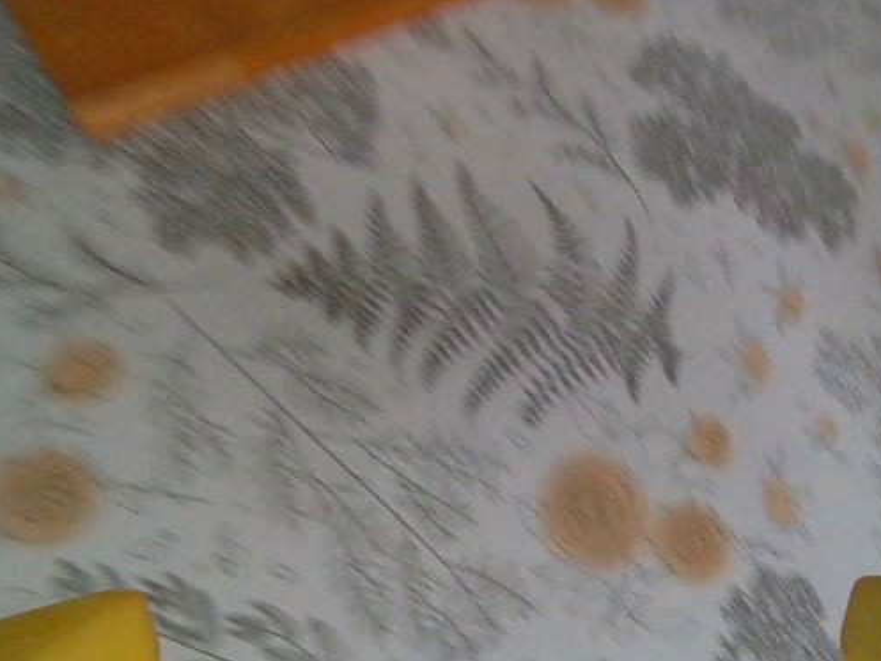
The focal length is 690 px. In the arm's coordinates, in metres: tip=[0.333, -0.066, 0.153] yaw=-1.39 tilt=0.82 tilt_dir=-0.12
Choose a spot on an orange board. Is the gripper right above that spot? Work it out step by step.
Orange board: pixel (142, 29)
Where the gripper would land: (363, 606)
Offset right in the picture ≈ -0.087 m
Offset up in the picture ≈ 0.186 m
Picture right, in the arm's axes = (cos(yaw), sin(yaw)) = (cos(-1.39), sin(-1.39)) = (0.180, -0.984)
Picture up, in the arm's axes = (-sin(yaw), cos(yaw)) = (0.984, 0.180)
Move = offset right × picture right + offset up × picture up = -0.087 × (0.180, -0.984) + 0.186 × (0.984, 0.180) = (0.167, 0.119) m
Goal = tip + move = (0.333, -0.066) + (0.167, 0.119) = (0.500, 0.053) m
Distance to move = √(0.167² + 0.119²) = 0.205 m
Lined up (within 0.02 m)? 0.205 ≥ 0.02, so no
